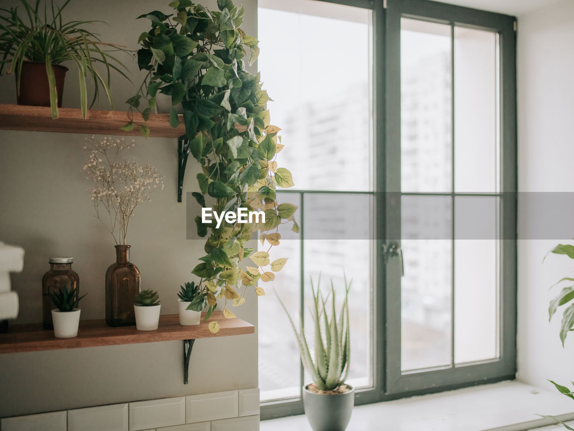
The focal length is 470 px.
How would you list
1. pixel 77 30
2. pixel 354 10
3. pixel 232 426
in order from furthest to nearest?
pixel 354 10 → pixel 232 426 → pixel 77 30

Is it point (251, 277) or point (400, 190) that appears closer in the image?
point (251, 277)

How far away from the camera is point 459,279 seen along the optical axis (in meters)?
2.24

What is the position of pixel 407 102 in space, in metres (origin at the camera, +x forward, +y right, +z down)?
(2.11, 0.54, -0.51)

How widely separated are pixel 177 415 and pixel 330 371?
21.3 inches

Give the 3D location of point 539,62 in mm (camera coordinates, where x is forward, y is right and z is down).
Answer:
(2231, 1204, -729)

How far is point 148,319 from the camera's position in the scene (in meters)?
1.24

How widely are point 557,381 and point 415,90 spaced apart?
4.87 ft

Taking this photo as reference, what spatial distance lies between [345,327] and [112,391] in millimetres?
931

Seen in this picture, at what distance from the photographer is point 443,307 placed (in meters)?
2.19

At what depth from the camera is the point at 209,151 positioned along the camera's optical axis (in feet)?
4.09

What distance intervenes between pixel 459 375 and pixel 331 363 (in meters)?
0.86

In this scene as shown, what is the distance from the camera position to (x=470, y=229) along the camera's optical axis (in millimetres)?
2250

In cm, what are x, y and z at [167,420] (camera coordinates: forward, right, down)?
(145, -37, 64)

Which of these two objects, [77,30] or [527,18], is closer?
[77,30]

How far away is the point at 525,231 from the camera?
2297mm

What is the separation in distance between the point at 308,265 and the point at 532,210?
1180 millimetres

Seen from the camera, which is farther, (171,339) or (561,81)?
(561,81)

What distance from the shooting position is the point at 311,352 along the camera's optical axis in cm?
190

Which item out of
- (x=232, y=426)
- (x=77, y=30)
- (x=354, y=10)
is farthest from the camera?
(x=354, y=10)

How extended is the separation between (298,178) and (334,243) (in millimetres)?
312

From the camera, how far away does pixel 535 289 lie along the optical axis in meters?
2.25

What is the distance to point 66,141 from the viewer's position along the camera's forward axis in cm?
137
